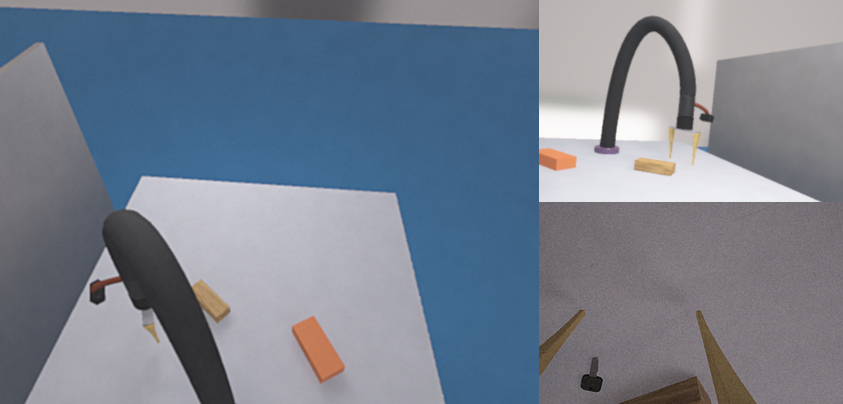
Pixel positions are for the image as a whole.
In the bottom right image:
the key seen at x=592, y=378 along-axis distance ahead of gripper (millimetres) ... 8
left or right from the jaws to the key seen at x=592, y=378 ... left
